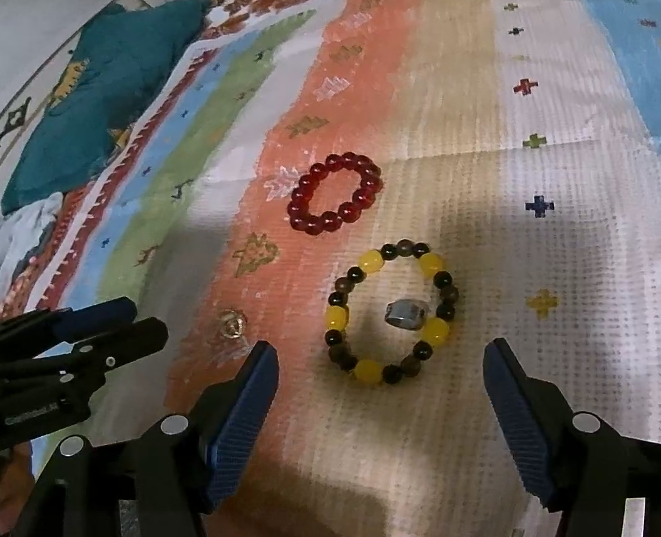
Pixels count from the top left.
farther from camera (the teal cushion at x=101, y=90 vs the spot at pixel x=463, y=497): The teal cushion at x=101, y=90.
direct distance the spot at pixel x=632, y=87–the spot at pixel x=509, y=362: 25 centimeters.
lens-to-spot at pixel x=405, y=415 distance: 17 centimeters.
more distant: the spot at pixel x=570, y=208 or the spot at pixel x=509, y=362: The spot at pixel x=570, y=208.
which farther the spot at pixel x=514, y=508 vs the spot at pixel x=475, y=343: The spot at pixel x=475, y=343.
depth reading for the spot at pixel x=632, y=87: 19 centimeters.
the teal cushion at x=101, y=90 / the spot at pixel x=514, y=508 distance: 86 centimeters.
